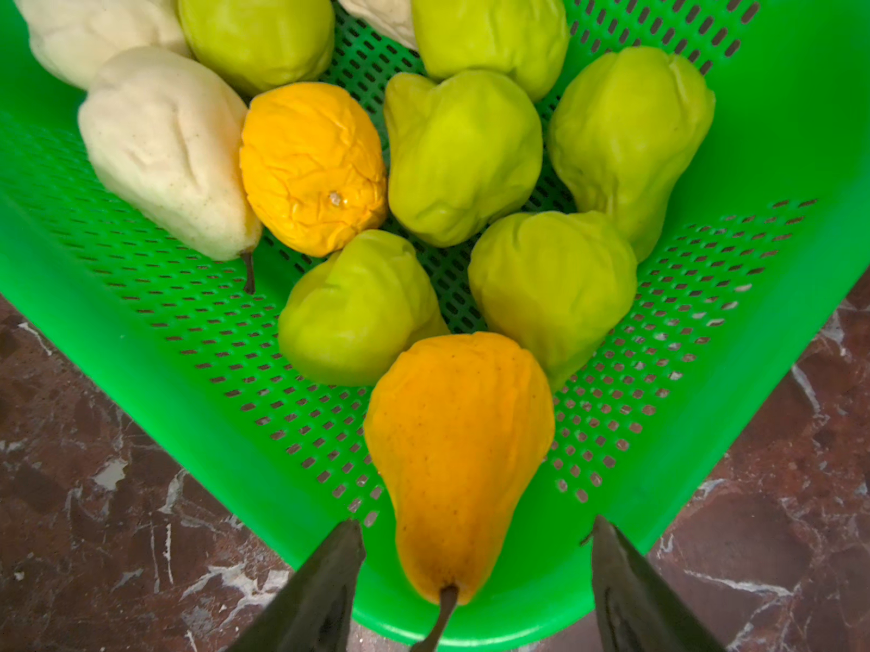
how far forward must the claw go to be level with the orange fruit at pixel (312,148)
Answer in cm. Approximately 10.5 centimetres.
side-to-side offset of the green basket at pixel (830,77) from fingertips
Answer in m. About 0.126 metres to the right.
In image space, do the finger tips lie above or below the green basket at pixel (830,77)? The finger tips appear below the green basket at pixel (830,77) in the picture.
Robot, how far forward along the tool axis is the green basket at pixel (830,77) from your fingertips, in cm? 9.2 centimetres in the pointing direction.
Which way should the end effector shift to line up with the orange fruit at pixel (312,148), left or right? Confirmed: left.
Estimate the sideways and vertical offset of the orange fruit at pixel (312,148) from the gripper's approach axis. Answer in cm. It's 6.8 centimetres to the left and 8.2 centimetres up.
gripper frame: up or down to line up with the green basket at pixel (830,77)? Go up.
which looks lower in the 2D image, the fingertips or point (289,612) Point (289,612) is lower in the 2D image.
